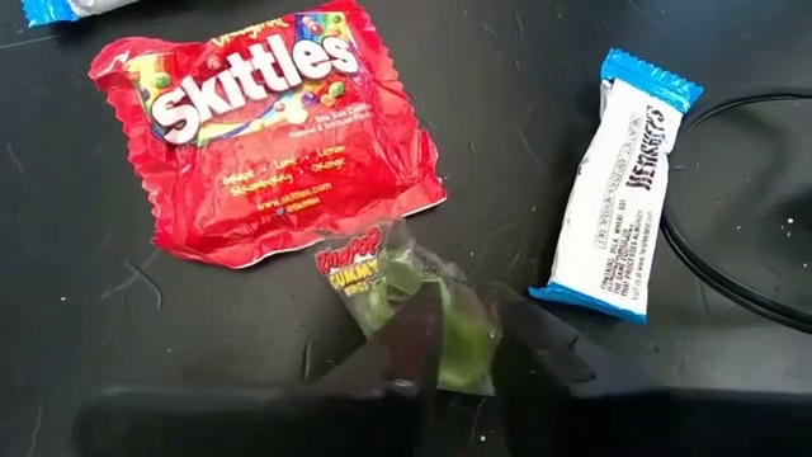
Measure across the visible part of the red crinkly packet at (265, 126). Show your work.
Real span ~ 7.8 cm
Opposite edges: (135, 167), (400, 85)
Apparent span = sqrt((400 - 135)**2 + (167 - 85)**2) = 277 px
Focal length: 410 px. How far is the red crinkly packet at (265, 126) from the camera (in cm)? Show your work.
Distance from the camera = focal length * real span / apparent span = 410 * 7.8 / 277 = 11.5 cm
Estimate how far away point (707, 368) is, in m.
0.128
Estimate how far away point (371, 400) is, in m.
0.035
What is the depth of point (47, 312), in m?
0.108
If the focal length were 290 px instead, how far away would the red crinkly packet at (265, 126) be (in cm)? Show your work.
Distance from the camera = focal length * real span / apparent span = 290 * 7.8 / 277 = 8.2 cm
